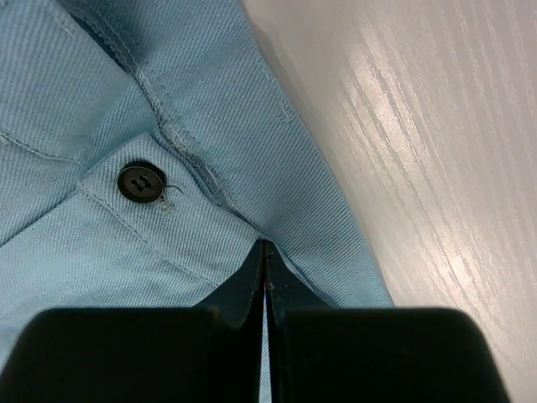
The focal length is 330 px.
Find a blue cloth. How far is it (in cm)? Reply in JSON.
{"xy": [111, 84], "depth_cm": 11.3}
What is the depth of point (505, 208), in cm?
13.0
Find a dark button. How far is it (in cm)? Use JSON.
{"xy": [140, 180], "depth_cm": 13.1}
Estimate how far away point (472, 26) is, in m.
0.10
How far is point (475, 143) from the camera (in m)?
0.12
